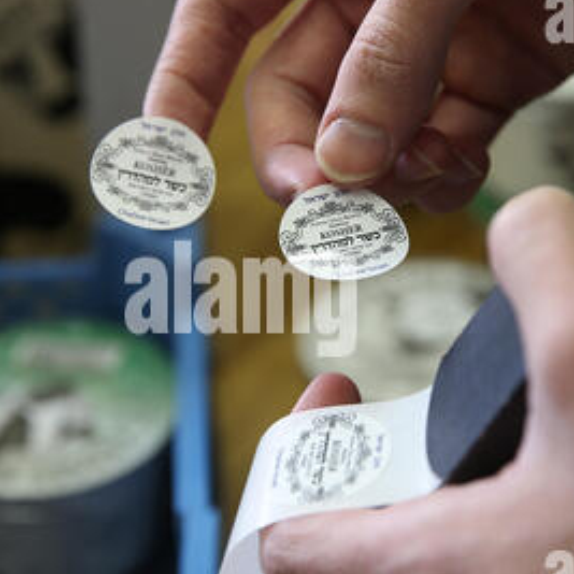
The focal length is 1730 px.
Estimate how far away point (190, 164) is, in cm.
42.7
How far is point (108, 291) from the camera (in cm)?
78.9
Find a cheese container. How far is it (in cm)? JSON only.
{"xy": [52, 452], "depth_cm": 68.4}
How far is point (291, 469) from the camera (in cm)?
40.2
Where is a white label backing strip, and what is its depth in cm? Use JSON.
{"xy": [323, 482], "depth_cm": 39.3}
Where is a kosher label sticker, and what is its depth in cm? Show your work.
Pixel: (329, 458)
Edge pixels: (271, 489), (383, 431)
Span in the image = √((383 - 271)² + (489 - 431)²) = 126 px
Physical span ≈ 2.9 cm
Depth = focal length · physical span / span in the image = 1730 · 2.9 / 126 = 39.8 cm
